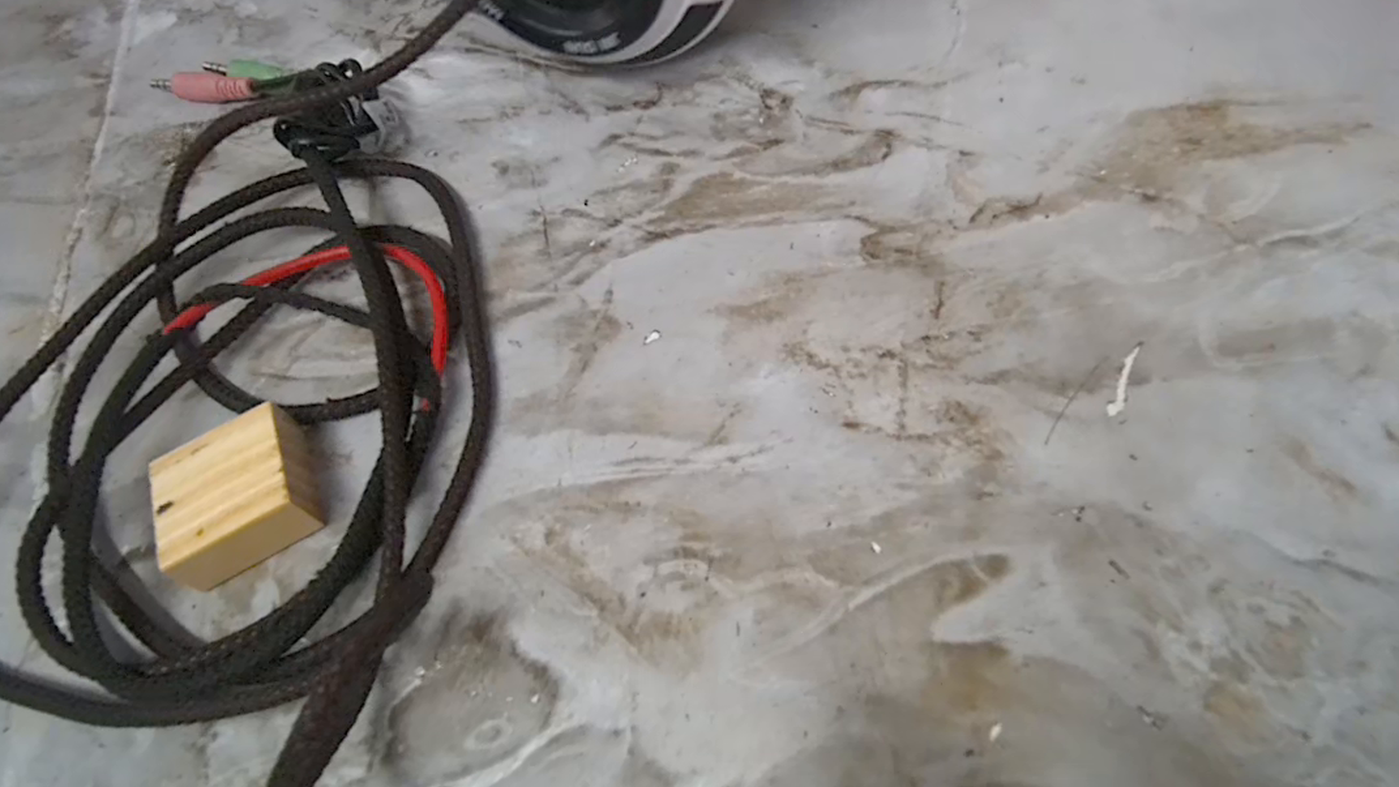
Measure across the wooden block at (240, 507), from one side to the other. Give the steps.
Real size ≈ 3.3 cm
Edges: (203, 435), (267, 558)
Apparent size = √((267 - 203)² + (558 - 435)²) = 139 px
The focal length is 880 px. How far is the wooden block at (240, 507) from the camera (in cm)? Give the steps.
Depth = focal length · real size / apparent size = 880 · 3.3 / 139 = 20.9 cm
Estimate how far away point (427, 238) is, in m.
0.25
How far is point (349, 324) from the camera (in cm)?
23.7
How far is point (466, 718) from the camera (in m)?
0.18
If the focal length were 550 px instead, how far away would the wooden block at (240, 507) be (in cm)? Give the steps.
Depth = focal length · real size / apparent size = 550 · 3.3 / 139 = 13.1 cm
